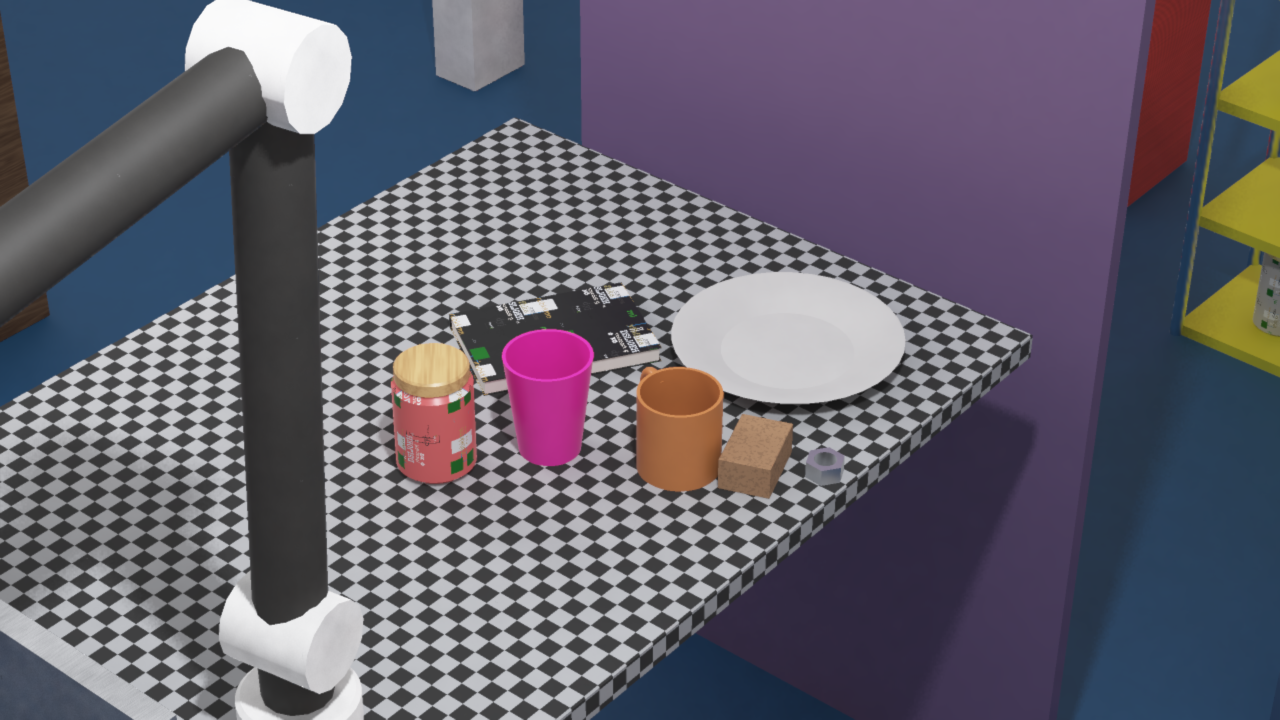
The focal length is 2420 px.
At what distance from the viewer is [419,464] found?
7.093 feet

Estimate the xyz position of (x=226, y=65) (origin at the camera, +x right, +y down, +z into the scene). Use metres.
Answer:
(-0.270, -0.192, 1.580)

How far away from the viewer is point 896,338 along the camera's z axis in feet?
7.670

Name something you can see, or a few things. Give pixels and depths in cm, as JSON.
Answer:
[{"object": "plate", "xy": [789, 337], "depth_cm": 236.6}, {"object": "box", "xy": [755, 456], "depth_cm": 215.9}]

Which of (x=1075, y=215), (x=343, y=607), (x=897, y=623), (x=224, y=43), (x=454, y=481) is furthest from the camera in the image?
(x=897, y=623)

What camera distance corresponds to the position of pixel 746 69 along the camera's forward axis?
2.646m

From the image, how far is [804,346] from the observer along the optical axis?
2353mm

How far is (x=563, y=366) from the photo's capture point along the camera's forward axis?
2.211 meters

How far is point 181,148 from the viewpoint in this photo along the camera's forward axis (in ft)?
5.069

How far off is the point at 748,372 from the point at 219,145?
0.849 meters

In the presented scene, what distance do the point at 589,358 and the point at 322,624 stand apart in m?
0.444

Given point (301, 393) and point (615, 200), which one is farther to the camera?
point (615, 200)

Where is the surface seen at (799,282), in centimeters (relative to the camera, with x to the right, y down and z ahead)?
(15.9, -7.7, 242.2)

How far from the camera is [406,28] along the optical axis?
14.957ft

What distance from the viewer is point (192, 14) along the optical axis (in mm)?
4604

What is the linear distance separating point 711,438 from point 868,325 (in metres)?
0.288

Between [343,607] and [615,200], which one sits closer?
[343,607]

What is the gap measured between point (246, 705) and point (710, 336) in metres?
0.668
